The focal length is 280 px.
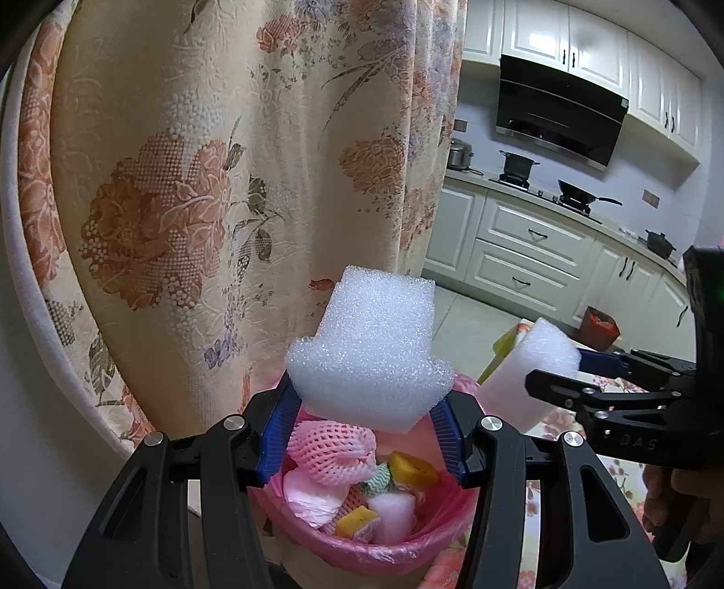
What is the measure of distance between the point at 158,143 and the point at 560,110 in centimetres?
214.1

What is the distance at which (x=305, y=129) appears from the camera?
0.213m

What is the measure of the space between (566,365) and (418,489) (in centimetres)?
26.1

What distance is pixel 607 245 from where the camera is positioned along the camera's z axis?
1197 millimetres

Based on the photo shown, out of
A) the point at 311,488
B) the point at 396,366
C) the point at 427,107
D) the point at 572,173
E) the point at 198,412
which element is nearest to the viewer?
the point at 396,366

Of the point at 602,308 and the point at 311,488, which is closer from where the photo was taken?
the point at 311,488

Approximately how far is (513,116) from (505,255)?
3.351 feet

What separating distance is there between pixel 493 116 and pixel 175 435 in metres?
2.367

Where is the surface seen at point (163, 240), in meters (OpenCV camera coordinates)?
(-0.098, -0.027, 0.114)

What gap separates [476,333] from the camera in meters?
1.532

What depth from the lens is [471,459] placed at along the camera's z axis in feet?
0.212

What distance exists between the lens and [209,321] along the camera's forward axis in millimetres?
153

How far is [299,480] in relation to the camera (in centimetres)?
27.9

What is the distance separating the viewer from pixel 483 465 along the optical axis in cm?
6.2

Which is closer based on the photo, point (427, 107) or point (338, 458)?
point (338, 458)

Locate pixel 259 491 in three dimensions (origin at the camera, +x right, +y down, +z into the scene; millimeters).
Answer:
(-83, 157, 176)

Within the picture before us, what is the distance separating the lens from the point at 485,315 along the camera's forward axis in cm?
169.4

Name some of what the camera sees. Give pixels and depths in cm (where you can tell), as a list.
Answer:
- small red floor bin [600, 322]: 123.2 cm
- flowered curtain [203, 179]: 12.2 cm
- pink bin [401, 555]
- pink foam fruit net [332, 449]
